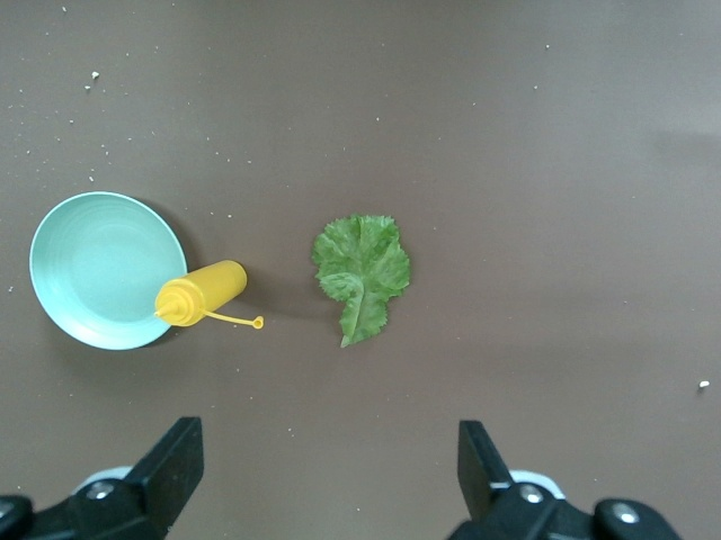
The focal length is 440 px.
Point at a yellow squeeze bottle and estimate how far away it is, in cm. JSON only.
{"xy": [188, 298], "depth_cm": 40.7}
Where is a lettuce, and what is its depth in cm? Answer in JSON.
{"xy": [362, 261], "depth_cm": 53.8}
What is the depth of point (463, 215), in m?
0.534
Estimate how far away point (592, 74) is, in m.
0.502
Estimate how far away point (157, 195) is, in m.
0.541
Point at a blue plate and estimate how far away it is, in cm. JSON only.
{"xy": [104, 252], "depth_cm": 55.1}
